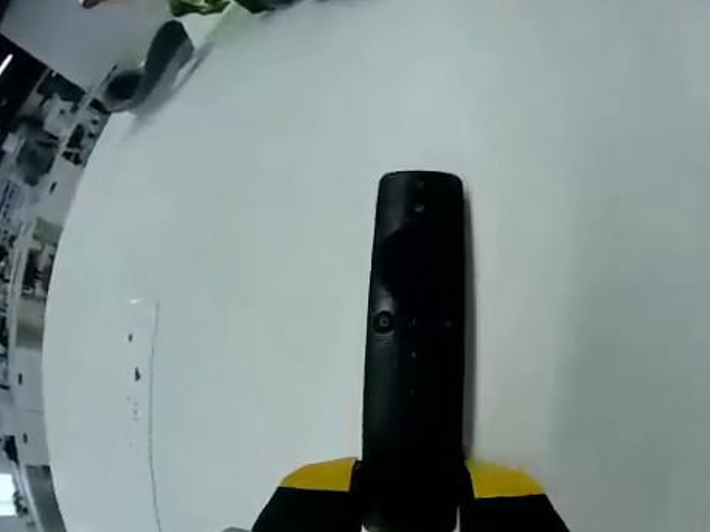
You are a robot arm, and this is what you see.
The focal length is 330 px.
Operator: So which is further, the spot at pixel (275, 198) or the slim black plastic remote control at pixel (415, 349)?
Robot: The spot at pixel (275, 198).
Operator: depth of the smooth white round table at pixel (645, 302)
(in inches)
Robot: 3.9 inches.
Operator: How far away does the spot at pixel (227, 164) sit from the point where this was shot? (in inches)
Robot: 9.1 inches.
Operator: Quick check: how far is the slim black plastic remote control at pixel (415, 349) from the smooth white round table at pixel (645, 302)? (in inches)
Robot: 4.0 inches.
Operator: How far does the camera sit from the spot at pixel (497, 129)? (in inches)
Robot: 5.8 inches.
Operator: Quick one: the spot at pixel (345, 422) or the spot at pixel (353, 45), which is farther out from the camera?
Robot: The spot at pixel (353, 45).
